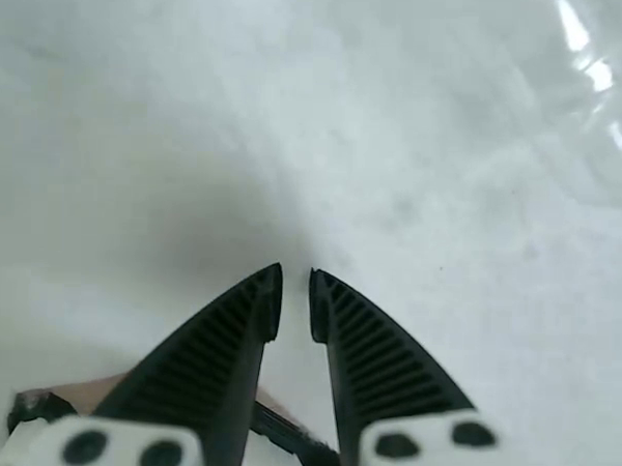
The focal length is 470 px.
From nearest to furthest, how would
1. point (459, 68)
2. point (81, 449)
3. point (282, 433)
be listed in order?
point (81, 449)
point (459, 68)
point (282, 433)

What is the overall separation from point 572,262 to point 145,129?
0.430 feet

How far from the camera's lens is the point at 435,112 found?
0.413ft

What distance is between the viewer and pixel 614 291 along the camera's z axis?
142 millimetres

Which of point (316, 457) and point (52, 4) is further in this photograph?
point (316, 457)

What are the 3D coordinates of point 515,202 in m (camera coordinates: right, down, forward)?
(0.059, -0.009, 0.134)

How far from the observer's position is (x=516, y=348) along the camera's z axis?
0.497 feet

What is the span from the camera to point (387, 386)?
0.091m

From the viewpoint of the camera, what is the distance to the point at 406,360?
3.79 inches

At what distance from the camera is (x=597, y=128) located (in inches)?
4.89

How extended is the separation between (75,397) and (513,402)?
0.511 feet

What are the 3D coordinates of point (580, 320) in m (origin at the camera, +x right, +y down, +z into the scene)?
(0.085, 0.028, 0.146)

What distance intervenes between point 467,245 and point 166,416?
0.096 meters

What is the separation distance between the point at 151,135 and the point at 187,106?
0.045 ft

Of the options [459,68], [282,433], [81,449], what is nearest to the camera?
[81,449]

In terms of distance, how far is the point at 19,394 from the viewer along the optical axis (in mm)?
174

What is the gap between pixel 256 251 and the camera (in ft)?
0.475

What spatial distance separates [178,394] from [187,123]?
0.075 metres

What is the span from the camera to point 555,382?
155 millimetres

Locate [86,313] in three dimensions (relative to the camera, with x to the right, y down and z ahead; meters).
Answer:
(-0.075, 0.027, 0.159)

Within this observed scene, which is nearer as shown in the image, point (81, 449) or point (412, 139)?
point (81, 449)

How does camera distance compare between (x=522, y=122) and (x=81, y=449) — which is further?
(x=522, y=122)

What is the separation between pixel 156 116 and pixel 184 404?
0.264 ft
